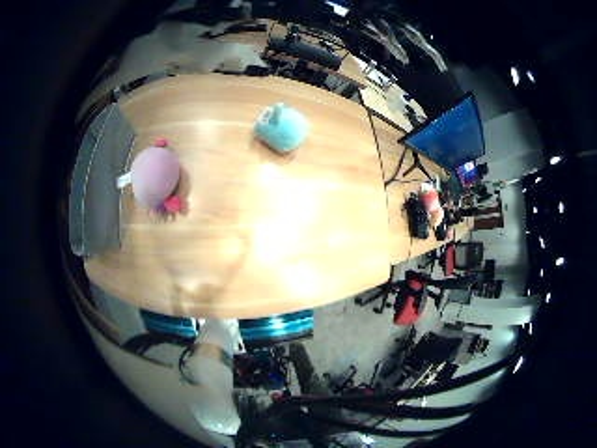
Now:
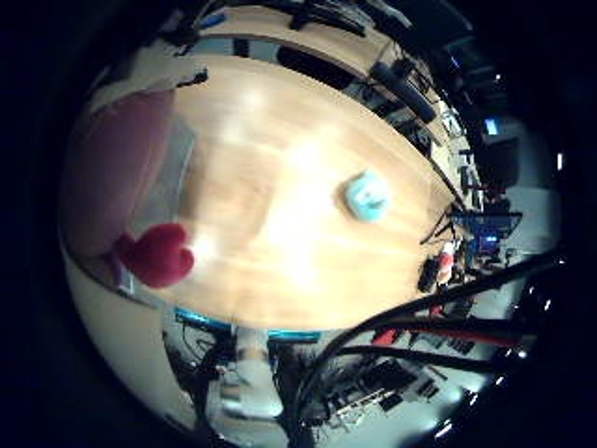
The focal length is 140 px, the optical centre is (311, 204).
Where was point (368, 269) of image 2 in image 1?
[323, 211]
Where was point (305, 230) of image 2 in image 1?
[226, 178]
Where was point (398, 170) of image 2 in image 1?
[319, 112]
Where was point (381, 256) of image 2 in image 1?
[334, 193]
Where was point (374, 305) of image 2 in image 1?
[357, 259]
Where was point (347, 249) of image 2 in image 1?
[283, 189]
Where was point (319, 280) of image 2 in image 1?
[261, 233]
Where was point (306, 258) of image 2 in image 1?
[235, 207]
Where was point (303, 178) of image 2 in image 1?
[216, 134]
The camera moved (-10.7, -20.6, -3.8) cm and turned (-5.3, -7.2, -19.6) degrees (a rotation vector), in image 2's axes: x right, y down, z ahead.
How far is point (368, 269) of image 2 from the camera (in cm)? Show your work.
Match in image 1: (323, 211)
Lens distortion: too large to triangulate
Estimated depth ≈ 40.4 cm
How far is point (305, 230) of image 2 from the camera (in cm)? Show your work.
Match in image 1: (226, 178)
Lens distortion: too large to triangulate
Estimated depth ≈ 33.6 cm
